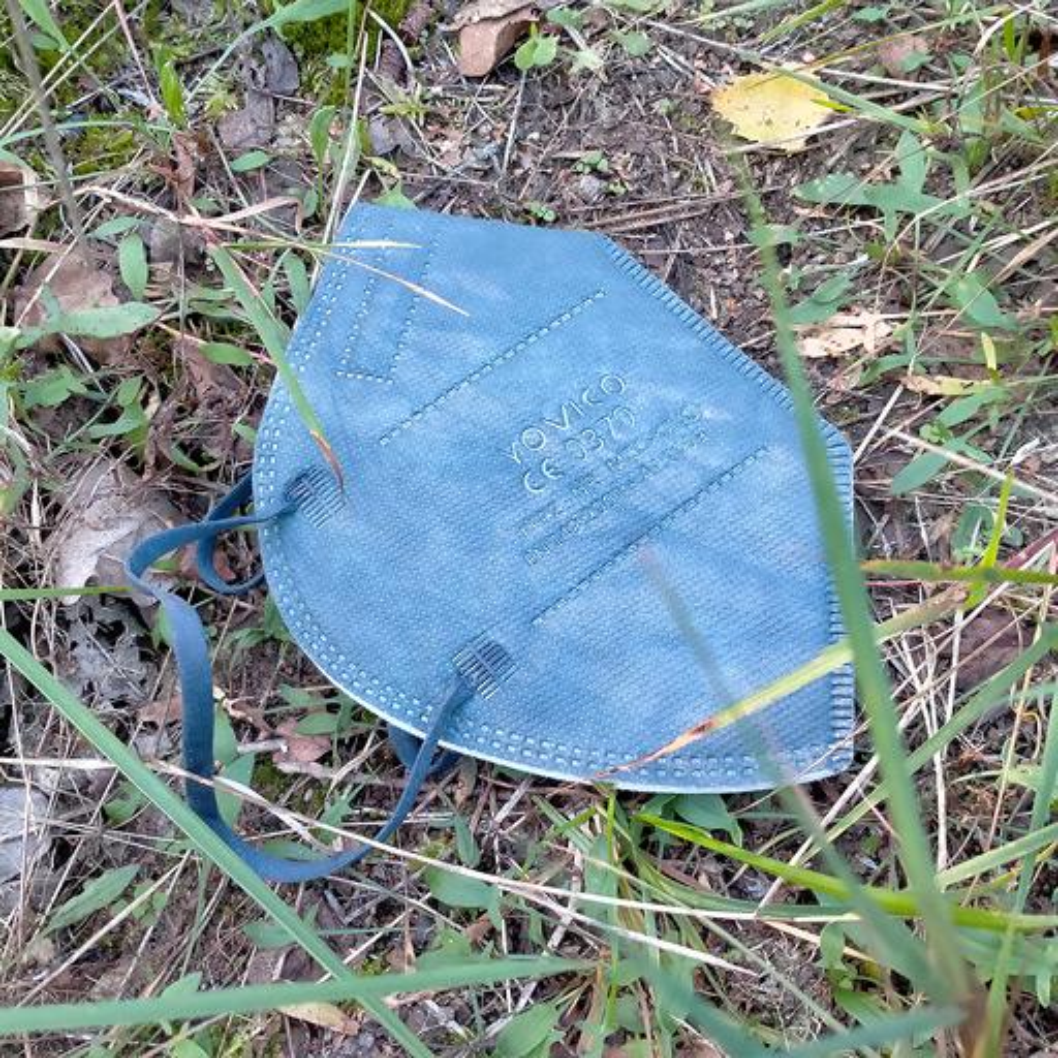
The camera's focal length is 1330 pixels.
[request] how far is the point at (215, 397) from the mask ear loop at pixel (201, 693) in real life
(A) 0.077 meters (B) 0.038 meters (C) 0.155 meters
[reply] A
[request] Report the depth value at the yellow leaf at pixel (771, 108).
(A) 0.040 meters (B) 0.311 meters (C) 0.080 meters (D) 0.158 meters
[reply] B
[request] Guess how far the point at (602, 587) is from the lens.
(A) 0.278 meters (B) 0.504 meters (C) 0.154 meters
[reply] A
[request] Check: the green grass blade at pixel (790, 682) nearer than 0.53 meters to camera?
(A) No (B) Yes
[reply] B
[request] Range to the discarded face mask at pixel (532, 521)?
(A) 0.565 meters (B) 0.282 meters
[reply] B
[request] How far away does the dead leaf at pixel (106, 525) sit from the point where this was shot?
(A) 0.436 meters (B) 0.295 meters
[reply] B
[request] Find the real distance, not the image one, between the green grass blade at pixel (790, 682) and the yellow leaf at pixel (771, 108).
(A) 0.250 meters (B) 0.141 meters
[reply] B
